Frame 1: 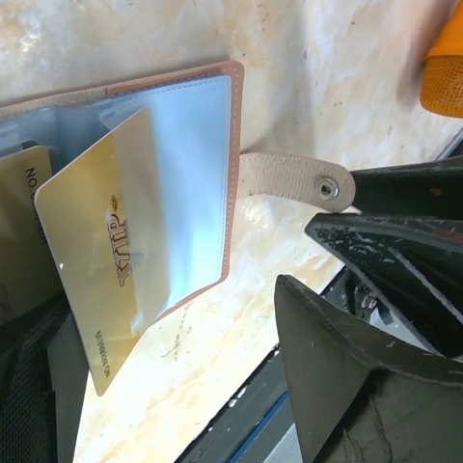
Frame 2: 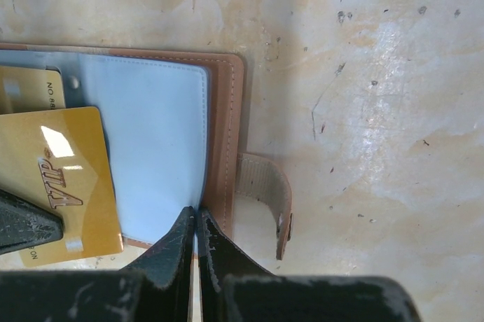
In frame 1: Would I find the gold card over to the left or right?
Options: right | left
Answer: left
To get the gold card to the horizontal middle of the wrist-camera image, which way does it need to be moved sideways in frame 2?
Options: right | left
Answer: right
